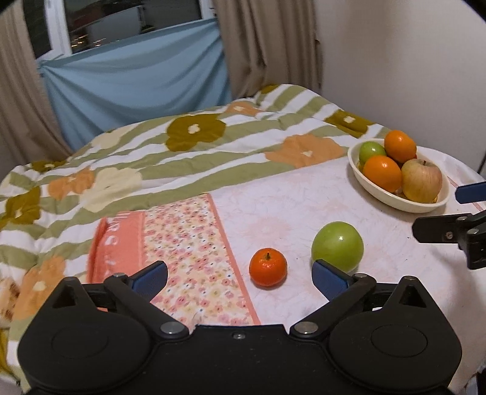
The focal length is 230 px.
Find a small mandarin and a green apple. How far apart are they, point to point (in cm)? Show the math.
Small mandarin: at (268, 266), depth: about 21.4 cm
Green apple: at (337, 247), depth: about 19.8 cm
Offset across the image: about 6.7 cm
Depth offset = 21.4 - 19.8 = 1.6 cm
Total distance = sqrt(offset across the image^2 + depth offset^2) = sqrt(6.7^2 + 1.6^2) = 6.9 cm
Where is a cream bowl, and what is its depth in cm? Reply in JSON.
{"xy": [364, 179], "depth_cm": 28.2}
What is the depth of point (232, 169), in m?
0.700
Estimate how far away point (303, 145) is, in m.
0.772
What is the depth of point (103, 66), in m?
0.965
